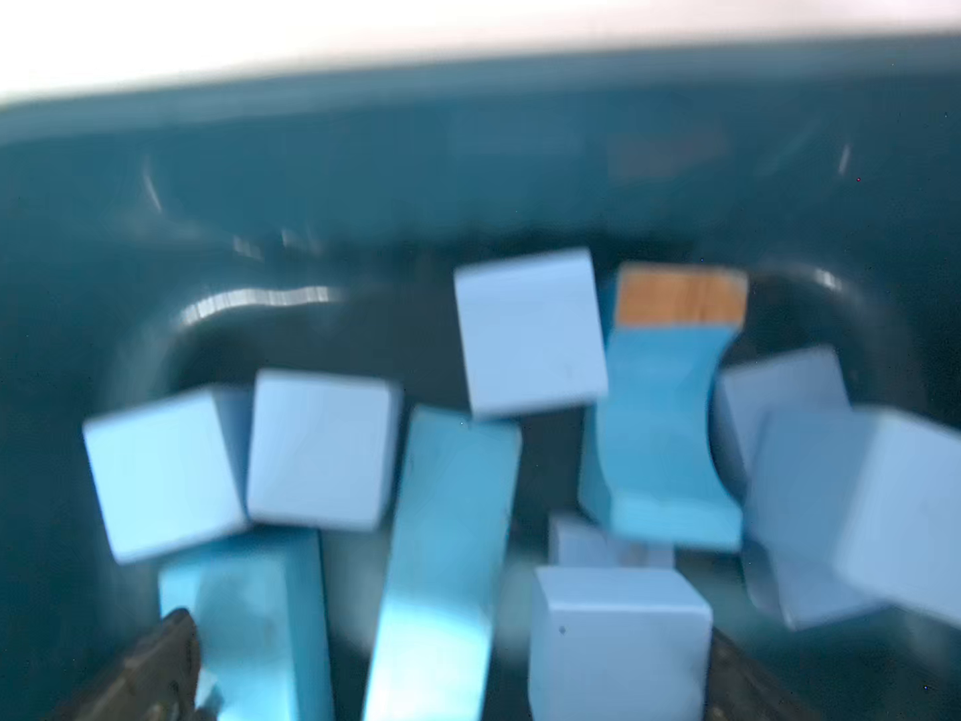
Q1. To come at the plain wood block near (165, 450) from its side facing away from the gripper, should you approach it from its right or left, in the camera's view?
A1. left

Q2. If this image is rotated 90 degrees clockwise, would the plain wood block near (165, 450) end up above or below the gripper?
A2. above

